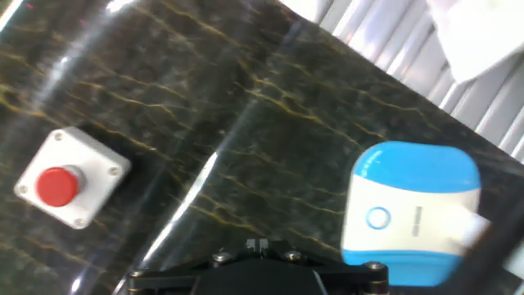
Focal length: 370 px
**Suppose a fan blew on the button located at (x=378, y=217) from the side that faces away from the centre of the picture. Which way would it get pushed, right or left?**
left

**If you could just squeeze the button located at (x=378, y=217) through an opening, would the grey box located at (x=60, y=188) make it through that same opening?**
no

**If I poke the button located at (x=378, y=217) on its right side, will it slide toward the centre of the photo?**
yes

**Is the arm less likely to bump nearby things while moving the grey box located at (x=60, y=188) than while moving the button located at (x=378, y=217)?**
no

